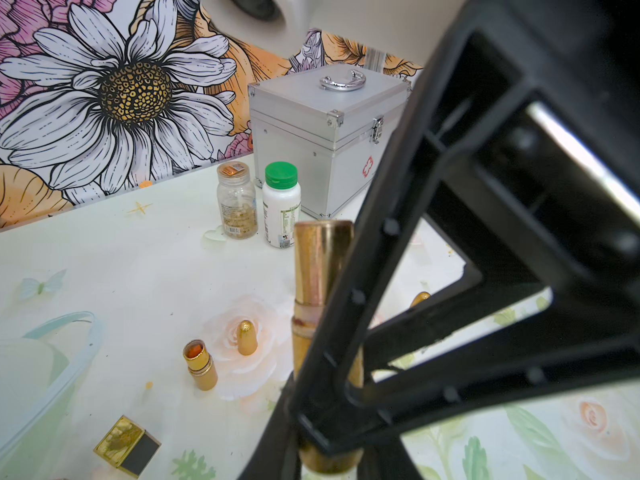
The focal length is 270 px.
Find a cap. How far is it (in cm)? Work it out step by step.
Position in the image: (280, 171)
Endpoints: (265, 175), (297, 175)
Apparent size = 297 − 265 = 32 px
Physical size ≈ 3.9 cm
Depth = focal length × physical size ÷ apparent size = 270 × 3.9 ÷ 32 = 32.9 cm
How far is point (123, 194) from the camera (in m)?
0.442
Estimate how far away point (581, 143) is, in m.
0.040
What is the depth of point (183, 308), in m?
0.312
